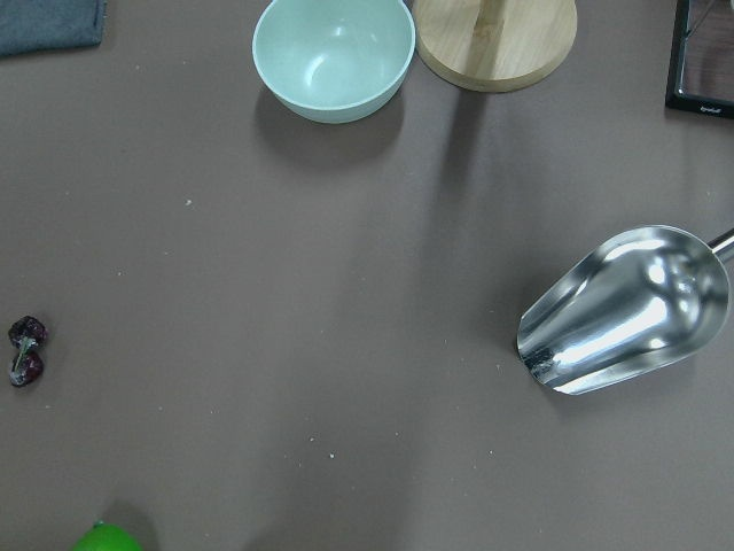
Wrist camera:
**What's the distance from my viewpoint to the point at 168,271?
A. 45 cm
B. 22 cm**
A

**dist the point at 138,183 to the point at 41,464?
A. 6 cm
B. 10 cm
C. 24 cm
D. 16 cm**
C

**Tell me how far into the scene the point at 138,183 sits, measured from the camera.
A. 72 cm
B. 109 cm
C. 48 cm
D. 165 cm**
C

